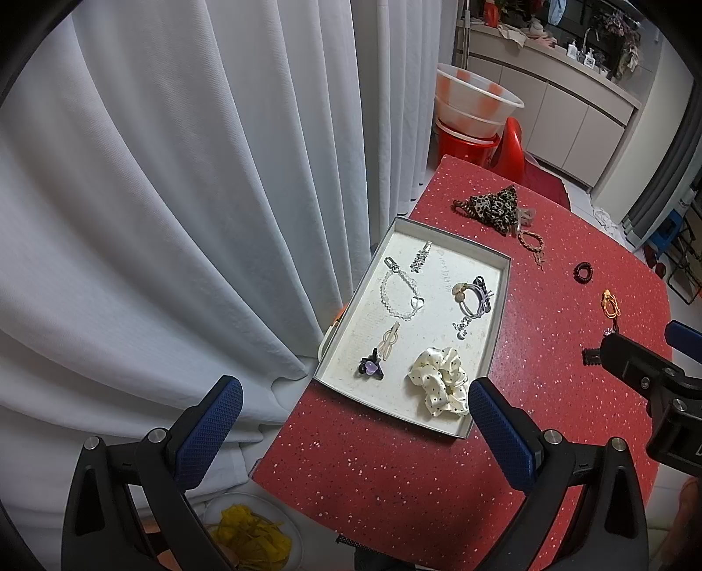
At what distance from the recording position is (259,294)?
0.51m

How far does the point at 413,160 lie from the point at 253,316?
865 mm

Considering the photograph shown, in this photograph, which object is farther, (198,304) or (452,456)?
(198,304)

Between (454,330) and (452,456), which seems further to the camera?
(454,330)

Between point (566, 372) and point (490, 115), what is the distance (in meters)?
1.06

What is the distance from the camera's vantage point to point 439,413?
0.996ft

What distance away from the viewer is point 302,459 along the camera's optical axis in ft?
1.02

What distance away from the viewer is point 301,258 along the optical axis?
1.832 ft

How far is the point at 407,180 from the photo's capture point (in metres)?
1.02

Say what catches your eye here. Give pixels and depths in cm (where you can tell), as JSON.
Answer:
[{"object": "bead bracelet", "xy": [402, 299]}, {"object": "shallow grey tray", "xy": [360, 334], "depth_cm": 38.4}, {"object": "cream dotted scrunchie", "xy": [441, 387], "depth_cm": 29.0}]

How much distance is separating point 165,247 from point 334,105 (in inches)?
14.40

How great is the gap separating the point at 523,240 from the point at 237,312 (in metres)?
0.54

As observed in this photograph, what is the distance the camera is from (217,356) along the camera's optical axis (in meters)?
0.53

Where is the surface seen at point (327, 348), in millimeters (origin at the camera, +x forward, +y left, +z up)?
(343, 34, -62)

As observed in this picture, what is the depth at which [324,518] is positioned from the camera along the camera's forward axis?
27.0 centimetres

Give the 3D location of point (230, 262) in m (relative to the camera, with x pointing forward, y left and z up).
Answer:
(0.412, 0.204, 0.062)

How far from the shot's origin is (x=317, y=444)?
12.63 inches

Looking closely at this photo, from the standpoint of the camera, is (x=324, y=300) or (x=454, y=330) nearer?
(x=454, y=330)
